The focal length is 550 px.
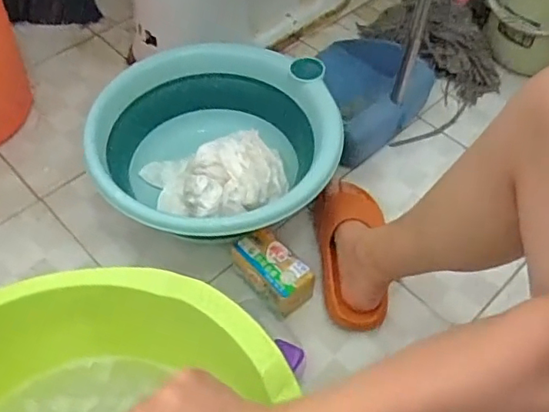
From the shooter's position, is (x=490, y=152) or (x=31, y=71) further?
(x=31, y=71)

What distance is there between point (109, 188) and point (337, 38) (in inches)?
24.93

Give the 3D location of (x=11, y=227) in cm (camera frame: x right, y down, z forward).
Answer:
(-40.3, 3.4, 83.5)

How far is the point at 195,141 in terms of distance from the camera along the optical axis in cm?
91.7

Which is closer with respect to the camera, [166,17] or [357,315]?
[357,315]

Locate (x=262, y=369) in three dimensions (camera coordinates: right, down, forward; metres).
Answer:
(-0.012, 0.161, 0.538)

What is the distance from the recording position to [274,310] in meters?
0.76

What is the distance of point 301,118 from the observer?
0.87 m

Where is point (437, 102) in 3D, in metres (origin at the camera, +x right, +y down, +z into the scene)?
(0.301, -0.191, 1.009)

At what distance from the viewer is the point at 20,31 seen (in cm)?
107.0

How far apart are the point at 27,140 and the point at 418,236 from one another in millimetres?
686

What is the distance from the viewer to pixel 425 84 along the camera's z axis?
102.3 centimetres

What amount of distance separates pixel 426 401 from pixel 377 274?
32.6cm

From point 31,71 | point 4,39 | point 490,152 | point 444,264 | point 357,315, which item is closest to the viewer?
point 490,152

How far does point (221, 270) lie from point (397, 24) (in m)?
0.62

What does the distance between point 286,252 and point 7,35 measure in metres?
0.58

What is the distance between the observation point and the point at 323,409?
0.38 metres

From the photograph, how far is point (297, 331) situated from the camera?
0.75m

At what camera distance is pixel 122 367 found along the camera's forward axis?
2.162 feet

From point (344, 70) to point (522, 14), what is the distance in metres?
0.32

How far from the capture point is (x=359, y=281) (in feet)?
2.32

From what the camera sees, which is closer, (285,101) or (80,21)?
(285,101)

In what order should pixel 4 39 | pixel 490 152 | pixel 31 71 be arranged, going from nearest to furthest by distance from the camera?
pixel 490 152 < pixel 4 39 < pixel 31 71
